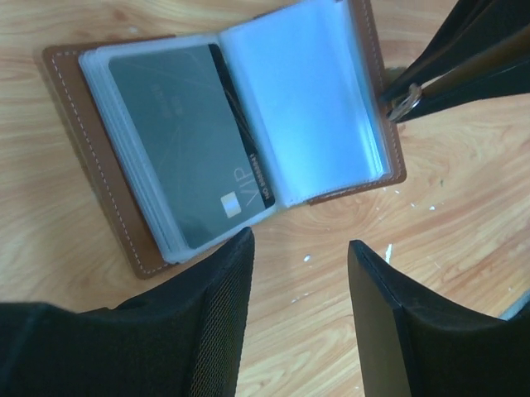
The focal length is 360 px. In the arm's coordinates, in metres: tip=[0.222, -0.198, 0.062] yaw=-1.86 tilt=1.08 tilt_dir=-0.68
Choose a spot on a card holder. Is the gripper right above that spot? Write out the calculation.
Card holder: at (336, 160)
Spot straight below the gripper: (241, 241)
Error right in the image ≈ 0.023 m
Error up in the image ≈ 0.040 m
Image right, in the arm's axes = (cos(yaw), sin(yaw)) = (cos(-1.86), sin(-1.86)) = (-0.285, -0.958)
Image up, in the arm's axes = (-sin(yaw), cos(yaw)) = (0.958, -0.285)
Move = error right · image right + error up · image up = 0.023 · (-0.285, -0.958) + 0.040 · (0.958, -0.285) = (0.032, -0.033) m
New position = tip + move = (0.222, -0.198) + (0.032, -0.033) = (0.254, -0.231) m
Distance to move = √(0.032² + (-0.033)²) = 0.046 m
Lined up (within 0.02 m)? 0.046 ≥ 0.02, so no
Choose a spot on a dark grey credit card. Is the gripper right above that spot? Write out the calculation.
Dark grey credit card: at (173, 82)
Spot straight below the gripper: (241, 241)
Error right in the image ≈ -0.048 m
Error up in the image ≈ 0.069 m
Image right, in the arm's axes = (cos(yaw), sin(yaw)) = (cos(-1.86), sin(-1.86)) = (-0.285, -0.958)
Image up, in the arm's axes = (-sin(yaw), cos(yaw)) = (0.958, -0.285)
Move = error right · image right + error up · image up = -0.048 · (-0.285, -0.958) + 0.069 · (0.958, -0.285) = (0.080, 0.026) m
New position = tip + move = (0.222, -0.198) + (0.080, 0.026) = (0.302, -0.172) m
Distance to move = √(0.080² + 0.026²) = 0.084 m
Lined up (within 0.02 m)? 0.084 ≥ 0.02, so no
